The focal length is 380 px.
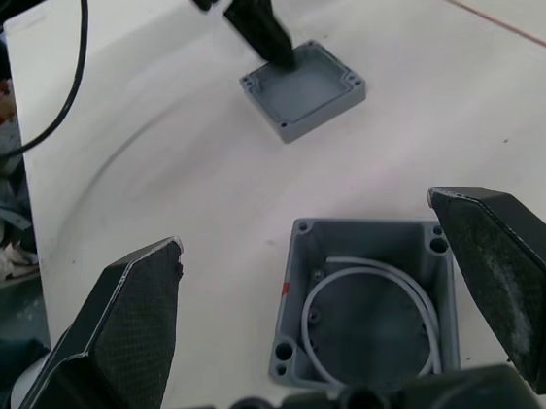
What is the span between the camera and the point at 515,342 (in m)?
0.071

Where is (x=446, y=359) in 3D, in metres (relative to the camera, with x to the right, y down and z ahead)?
(0.069, 0.062, 0.150)

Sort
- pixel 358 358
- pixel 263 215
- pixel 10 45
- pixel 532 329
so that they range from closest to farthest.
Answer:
1. pixel 532 329
2. pixel 358 358
3. pixel 263 215
4. pixel 10 45

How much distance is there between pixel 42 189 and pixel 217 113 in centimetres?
15.3

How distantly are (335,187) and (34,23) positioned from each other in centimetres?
47.6

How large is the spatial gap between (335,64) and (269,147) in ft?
0.304

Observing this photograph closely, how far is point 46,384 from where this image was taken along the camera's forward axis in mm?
59

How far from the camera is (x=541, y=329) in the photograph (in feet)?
0.208

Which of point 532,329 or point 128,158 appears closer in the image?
point 532,329

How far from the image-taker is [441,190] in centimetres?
10.2

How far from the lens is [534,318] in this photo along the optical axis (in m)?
0.064

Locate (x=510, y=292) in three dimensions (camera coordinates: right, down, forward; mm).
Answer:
(45, 17, 70)

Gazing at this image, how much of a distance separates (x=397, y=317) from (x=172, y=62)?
1.024ft

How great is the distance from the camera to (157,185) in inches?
11.20

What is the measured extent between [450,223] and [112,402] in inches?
3.31

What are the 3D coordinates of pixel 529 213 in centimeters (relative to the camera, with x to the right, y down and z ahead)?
(5.1, 0.2, 7.4)

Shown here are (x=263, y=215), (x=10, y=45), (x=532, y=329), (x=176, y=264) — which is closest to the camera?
(x=532, y=329)

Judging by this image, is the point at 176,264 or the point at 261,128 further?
the point at 261,128

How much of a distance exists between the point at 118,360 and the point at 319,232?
137mm

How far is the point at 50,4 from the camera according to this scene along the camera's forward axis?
51.0cm

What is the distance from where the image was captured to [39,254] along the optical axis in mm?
270

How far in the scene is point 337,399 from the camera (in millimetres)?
54
